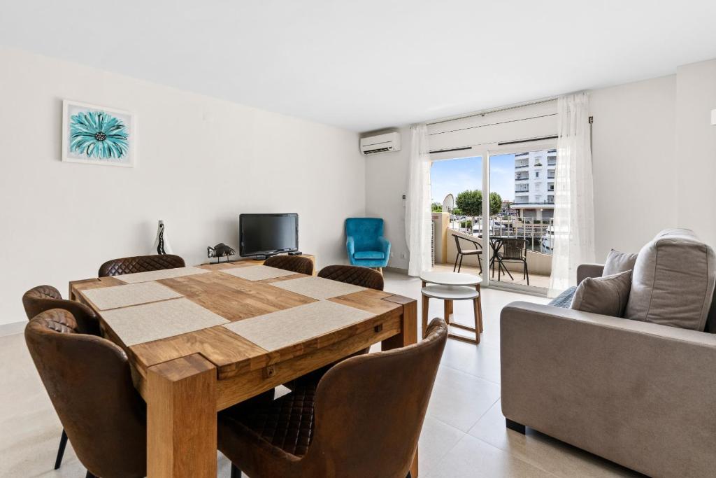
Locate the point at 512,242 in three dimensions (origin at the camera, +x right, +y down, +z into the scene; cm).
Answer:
(221, 5, 483)

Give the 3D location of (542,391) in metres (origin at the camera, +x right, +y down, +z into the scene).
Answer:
(0.86, 0.71, 1.57)

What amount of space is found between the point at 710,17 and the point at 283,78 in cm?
358

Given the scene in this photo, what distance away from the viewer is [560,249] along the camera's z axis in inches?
161

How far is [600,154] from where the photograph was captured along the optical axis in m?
3.91

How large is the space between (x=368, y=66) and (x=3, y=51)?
10.4 ft

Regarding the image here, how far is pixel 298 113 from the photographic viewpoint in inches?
191

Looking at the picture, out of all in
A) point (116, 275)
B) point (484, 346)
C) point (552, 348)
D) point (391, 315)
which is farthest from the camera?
point (484, 346)

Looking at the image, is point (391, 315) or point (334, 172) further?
point (334, 172)

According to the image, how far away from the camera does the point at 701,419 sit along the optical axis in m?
1.22

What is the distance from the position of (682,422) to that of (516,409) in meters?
0.61

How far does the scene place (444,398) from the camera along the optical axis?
2012mm

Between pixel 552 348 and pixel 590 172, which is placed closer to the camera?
pixel 552 348

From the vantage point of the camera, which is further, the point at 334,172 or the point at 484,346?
the point at 334,172

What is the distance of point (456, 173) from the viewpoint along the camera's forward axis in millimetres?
5402

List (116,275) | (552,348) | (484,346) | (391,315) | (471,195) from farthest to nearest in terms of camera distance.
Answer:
(471,195) → (484,346) → (116,275) → (552,348) → (391,315)

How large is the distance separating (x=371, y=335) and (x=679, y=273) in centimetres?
130

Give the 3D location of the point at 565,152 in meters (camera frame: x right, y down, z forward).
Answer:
(2.47, -1.03, 4.02)

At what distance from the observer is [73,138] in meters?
3.21

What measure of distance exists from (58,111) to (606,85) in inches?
223

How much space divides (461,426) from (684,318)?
109cm

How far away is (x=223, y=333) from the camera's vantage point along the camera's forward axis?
3.16 ft

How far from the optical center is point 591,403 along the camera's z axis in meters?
1.44
